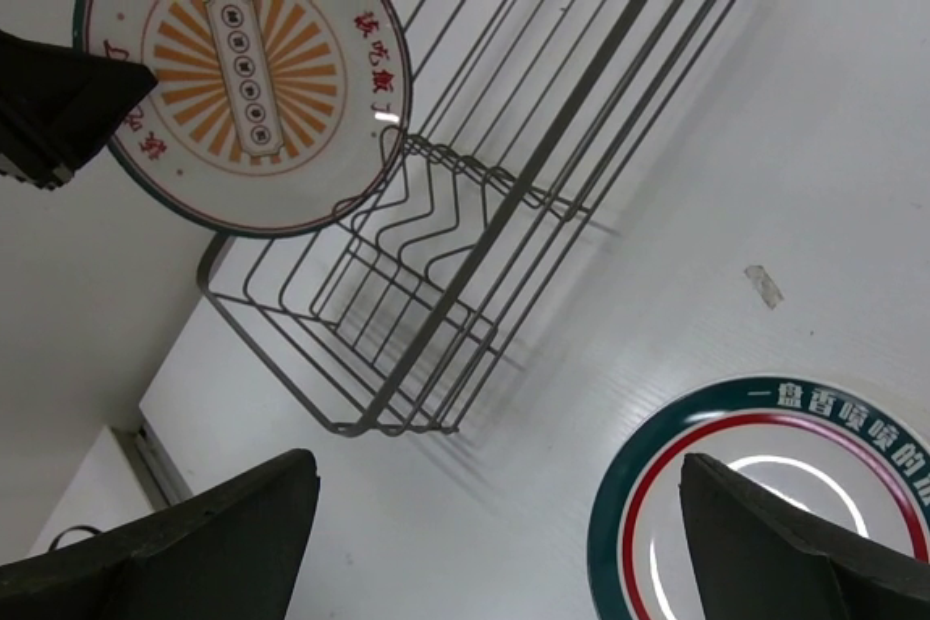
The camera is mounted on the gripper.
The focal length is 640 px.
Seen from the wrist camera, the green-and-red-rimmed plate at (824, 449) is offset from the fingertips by sixteen centimetres to the right.
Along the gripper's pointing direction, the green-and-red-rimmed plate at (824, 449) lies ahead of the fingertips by ten centimetres.
